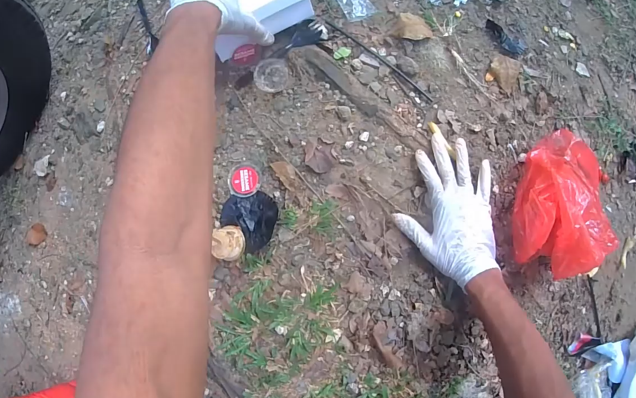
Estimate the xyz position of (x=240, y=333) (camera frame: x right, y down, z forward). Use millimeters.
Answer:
(-113, 198, 477)

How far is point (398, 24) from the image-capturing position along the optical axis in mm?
472

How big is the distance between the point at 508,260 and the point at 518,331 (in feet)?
0.524

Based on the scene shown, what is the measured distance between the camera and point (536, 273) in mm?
469

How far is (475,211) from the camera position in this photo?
1.458 ft

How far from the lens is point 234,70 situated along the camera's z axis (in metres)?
0.482

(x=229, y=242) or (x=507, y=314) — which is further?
(x=229, y=242)

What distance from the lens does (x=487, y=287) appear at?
0.392 meters

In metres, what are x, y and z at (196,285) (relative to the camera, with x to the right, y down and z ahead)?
(-0.073, 0.051, 0.194)

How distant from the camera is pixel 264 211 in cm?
47.8

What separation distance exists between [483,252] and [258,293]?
0.323 meters

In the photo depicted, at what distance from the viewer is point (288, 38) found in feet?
1.590

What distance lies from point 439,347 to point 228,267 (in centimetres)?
34.0

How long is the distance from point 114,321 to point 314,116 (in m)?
0.395

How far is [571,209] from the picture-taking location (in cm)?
35.8

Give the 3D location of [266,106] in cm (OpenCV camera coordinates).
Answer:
(-7.1, -13.5, 48.8)

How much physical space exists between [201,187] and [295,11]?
33.5cm

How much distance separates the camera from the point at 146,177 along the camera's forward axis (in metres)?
0.189

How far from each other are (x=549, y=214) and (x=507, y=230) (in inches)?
4.76
